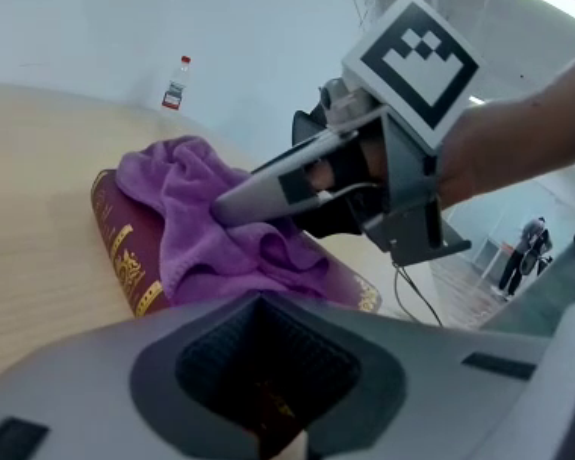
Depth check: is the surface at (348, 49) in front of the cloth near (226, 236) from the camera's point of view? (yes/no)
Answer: no
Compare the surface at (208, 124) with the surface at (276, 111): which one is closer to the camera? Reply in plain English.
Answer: Of the surface at (208, 124) and the surface at (276, 111), the lower depth value goes to the surface at (208, 124).
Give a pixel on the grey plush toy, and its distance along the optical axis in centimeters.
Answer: I can't answer that: there isn't a grey plush toy in the photo.
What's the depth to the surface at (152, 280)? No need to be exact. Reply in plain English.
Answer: The surface at (152, 280) appears at a camera distance of 11 centimetres.
